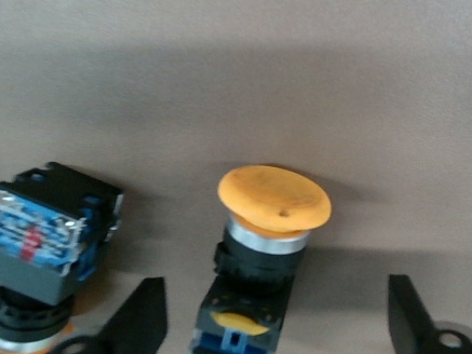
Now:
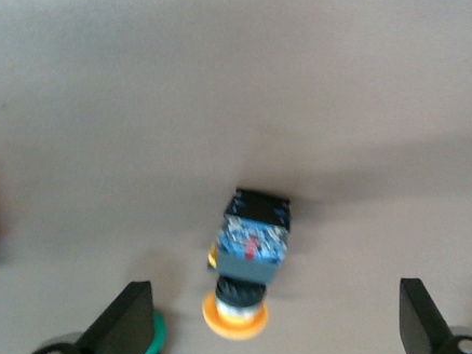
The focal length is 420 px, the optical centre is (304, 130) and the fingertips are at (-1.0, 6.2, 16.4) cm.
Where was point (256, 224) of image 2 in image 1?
[43, 208]
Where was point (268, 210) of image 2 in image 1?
[75, 195]
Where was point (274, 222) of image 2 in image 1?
[71, 211]
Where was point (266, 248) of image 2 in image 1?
[49, 246]
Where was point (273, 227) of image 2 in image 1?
[67, 216]
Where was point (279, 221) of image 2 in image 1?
[80, 211]
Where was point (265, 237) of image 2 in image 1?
[50, 230]
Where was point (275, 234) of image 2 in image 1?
[65, 228]
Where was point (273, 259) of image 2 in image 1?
[58, 264]
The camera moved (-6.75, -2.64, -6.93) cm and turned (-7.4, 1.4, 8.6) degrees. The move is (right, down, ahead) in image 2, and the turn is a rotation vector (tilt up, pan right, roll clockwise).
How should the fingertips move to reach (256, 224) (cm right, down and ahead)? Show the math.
In image 1: (43, 208)
Lens distortion: small
Without the rotation = (43, 208) rotated by (7.4, -1.4, -8.6) degrees = (45, 192)
Disparity in x = 45 - 256 = -211 px
Pixels from centre = 45 - 304 = -259 px
Depth = (focal length * move right - pixels from centre * move ahead) / disparity = (420 * (-6.75) - (-259) * (-6.93)) / (-211) = (-2835 - 1794.87) / (-211) = -4629.87 / (-211) = 21.9 cm
Right of the camera = (x - centre x) * depth / focal length = (256 - 304) * 21.9 / 420 = -2.5 cm
Down from the camera = (y - centre y) * depth / focal length = (224 - 130) * 21.9 / 420 = 4.9 cm
From the fingertips = (right, down, depth) - fingertips = (-2.5, 4.9, 21.9) - (-1.0, 6.2, 16.4) = (-1.5, -1.3, 5.5) cm
Between the fingers? no
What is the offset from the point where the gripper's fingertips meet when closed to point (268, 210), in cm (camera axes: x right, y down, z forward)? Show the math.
In image 1: (75, 195)
Lens distortion: small
Without the rotation = (75, 195) rotated by (7.4, -1.4, -8.6) degrees = (74, 175)
Disparity in x = 74 - 268 = -194 px
Pixels from centre = 74 - 304 = -230 px
Depth = (focal length * move right - pixels from centre * move ahead) / disparity = (420 * (-6.75) - (-230) * (-6.93)) / (-194) = (-2835 - 1593.9) / (-194) = -4428.9 / (-194) = 22.8 cm
Right of the camera = (x - centre x) * depth / focal length = (268 - 304) * 22.8 / 420 = -2.0 cm
Down from the camera = (y - centre y) * depth / focal length = (210 - 130) * 22.8 / 420 = 4.3 cm
From the fingertips = (right, down, depth) - fingertips = (-2.0, 4.3, 22.8) - (-1.0, 6.2, 16.4) = (-1.0, -1.9, 6.4) cm
Between the fingers? no
